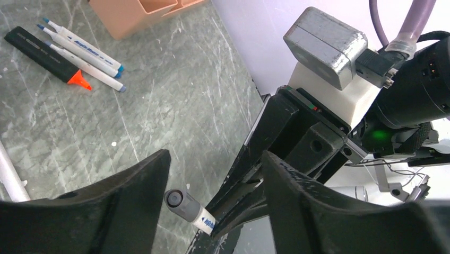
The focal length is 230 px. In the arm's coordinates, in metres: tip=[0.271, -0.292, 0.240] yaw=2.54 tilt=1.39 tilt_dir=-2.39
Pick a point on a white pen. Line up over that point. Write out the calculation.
White pen: pixel (74, 59)
Going straight down, the gripper lands at: (77, 186)
Offset right in the image: about -0.049 m
Offset up in the image: about 0.161 m
Image right, in the arm's axes = (cos(yaw), sin(yaw)) = (cos(2.54), sin(2.54)) = (-0.824, 0.566)
Image up, in the arm's axes = (-sin(yaw), cos(yaw)) = (-0.566, -0.824)
Move = offset right * image right + offset up * image up = -0.049 * (-0.824, 0.566) + 0.161 * (-0.566, -0.824) = (-0.051, -0.160) m
Target = tip + move = (0.271, -0.292) + (-0.051, -0.160) = (0.220, -0.452) m
Length of the move = sqrt((-0.051)^2 + (-0.160)^2) = 0.168 m
Lined up to begin with (within 0.02 m)? 0.168 >= 0.02, so no
